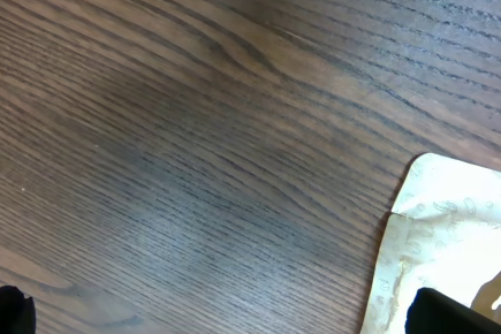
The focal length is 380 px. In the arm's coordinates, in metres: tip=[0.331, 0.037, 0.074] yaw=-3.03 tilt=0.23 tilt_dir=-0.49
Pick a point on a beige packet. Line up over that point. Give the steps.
Beige packet: pixel (437, 234)
Going straight down, the gripper lands at: (240, 196)
Error right in the picture ≈ 0.082 m
Error up in the picture ≈ -0.008 m
Picture right, in the arm's axes = (cos(yaw), sin(yaw)) = (cos(-3.03), sin(-3.03)) = (-0.994, -0.111)
Picture up, in the arm's axes = (-sin(yaw), cos(yaw)) = (0.111, -0.994)
Move = error right × picture right + error up × picture up = 0.082 × (-0.994, -0.111) + (-0.008) × (0.111, -0.994) = (-0.082, -0.001) m
New position = tip + move = (0.331, 0.037) + (-0.082, -0.001) = (0.249, 0.036) m
Distance to move = √((-0.082)² + (-0.001)²) = 0.082 m
Lined up already (within 0.02 m)? 0.082 ≥ 0.02, so no
